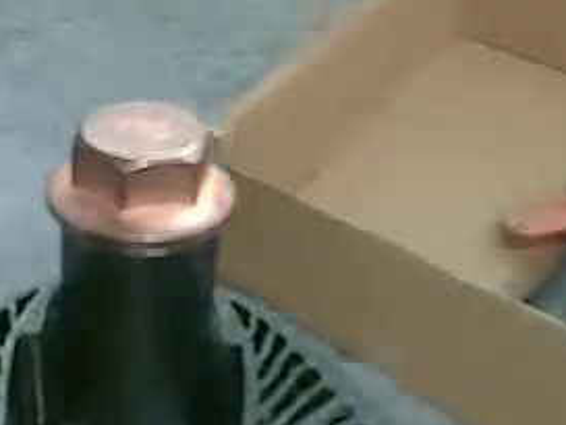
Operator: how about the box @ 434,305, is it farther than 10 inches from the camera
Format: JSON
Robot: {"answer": false}
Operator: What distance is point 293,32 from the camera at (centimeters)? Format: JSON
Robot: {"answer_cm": 35.6}
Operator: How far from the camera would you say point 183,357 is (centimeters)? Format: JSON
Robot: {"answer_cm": 11.5}
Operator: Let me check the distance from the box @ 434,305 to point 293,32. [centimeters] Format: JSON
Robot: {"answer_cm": 16.9}
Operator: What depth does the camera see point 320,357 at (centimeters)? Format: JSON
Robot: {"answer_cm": 11.2}
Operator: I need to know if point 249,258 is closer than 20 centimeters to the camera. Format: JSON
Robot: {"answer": false}
